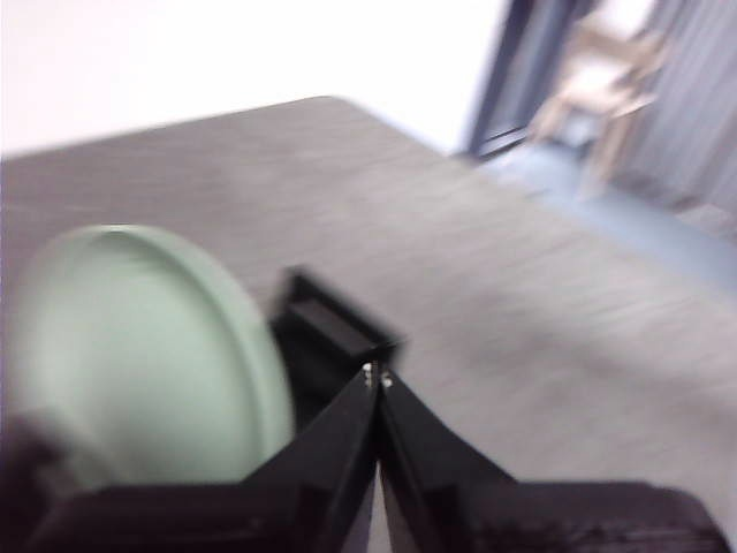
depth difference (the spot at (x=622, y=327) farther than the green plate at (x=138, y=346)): 12.8 inches
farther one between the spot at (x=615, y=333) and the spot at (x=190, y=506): the spot at (x=615, y=333)
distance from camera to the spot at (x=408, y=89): 47.0 inches
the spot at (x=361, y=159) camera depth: 31.3 inches
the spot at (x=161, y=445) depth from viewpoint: 11.6 inches
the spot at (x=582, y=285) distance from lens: 26.8 inches
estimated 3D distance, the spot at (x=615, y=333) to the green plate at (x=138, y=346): 20.5 inches
